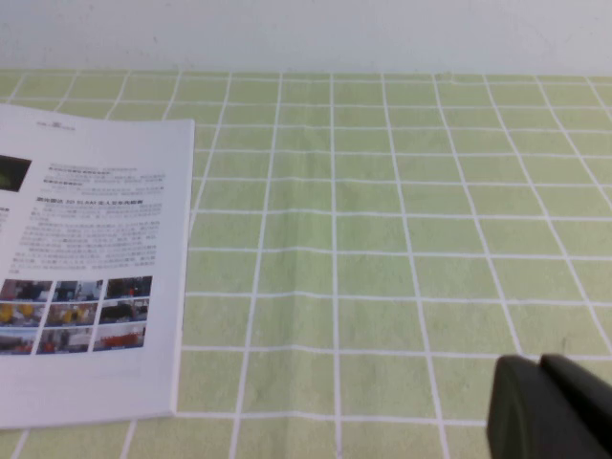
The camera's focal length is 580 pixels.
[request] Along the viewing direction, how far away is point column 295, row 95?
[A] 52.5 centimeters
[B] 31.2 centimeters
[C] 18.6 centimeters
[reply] A
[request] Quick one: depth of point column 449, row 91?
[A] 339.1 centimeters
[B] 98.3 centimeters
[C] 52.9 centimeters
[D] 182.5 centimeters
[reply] C
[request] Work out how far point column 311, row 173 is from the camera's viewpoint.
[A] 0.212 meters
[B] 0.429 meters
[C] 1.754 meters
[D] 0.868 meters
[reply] B
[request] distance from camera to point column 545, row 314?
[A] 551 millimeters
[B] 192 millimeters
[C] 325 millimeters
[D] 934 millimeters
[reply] C
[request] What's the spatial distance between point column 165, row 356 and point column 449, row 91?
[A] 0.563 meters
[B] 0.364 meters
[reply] B
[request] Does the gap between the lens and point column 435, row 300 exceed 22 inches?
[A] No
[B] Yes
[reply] A
